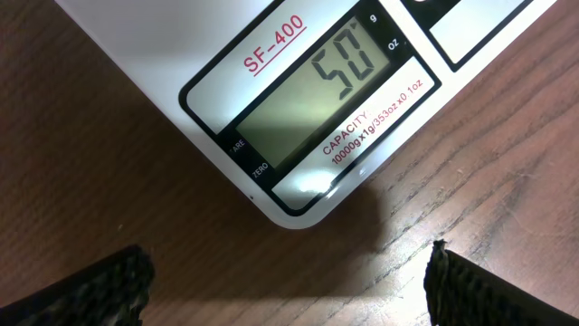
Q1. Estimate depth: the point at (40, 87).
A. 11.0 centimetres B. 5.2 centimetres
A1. A.

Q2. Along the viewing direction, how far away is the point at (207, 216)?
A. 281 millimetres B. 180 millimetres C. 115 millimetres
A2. C.

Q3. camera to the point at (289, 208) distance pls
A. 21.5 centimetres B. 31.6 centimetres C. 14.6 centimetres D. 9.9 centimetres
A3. D.

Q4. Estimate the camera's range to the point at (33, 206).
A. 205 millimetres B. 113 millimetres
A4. B.

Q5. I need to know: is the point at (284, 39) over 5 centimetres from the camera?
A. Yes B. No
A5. A.

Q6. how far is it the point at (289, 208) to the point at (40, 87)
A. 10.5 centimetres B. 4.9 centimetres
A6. A.

